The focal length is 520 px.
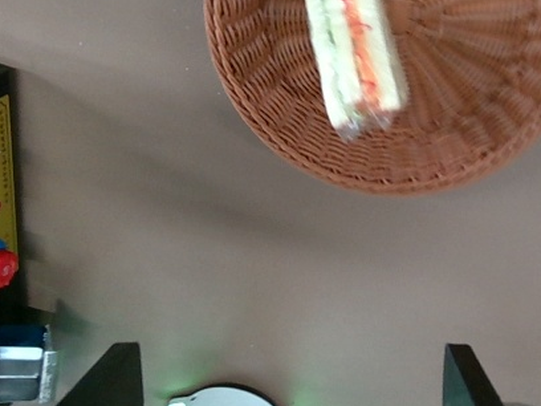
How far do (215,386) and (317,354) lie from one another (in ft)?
0.500

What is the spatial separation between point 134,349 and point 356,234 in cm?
40.9

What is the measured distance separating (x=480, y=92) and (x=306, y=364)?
40.5 centimetres

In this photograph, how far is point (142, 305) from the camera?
668mm

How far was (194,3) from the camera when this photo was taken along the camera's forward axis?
1.502 feet

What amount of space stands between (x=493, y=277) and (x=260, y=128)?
0.978 feet

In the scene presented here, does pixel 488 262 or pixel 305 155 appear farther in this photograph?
pixel 488 262

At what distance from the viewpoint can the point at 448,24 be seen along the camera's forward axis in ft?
1.310

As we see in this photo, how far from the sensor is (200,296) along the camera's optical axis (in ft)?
2.096

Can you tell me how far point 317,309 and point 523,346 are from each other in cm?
24.3

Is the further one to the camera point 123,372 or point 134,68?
point 134,68

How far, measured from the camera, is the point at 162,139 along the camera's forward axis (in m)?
0.537

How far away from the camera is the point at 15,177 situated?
0.601 metres

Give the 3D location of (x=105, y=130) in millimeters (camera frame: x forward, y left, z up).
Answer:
(547, 166, 74)

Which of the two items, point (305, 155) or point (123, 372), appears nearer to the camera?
point (123, 372)

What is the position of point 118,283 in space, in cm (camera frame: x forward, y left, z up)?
(65.7, 18.2, -9.7)

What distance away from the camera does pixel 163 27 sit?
18.74 inches

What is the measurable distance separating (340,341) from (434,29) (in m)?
0.385

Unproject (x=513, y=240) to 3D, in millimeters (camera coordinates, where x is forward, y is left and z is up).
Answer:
(501, -249, -39)

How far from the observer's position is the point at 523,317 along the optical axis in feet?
1.795

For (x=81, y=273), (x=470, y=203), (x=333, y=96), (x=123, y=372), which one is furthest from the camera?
(x=81, y=273)

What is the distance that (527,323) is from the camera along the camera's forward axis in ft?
1.802

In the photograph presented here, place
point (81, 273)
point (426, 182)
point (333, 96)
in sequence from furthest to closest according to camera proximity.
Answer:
point (81, 273) > point (426, 182) > point (333, 96)
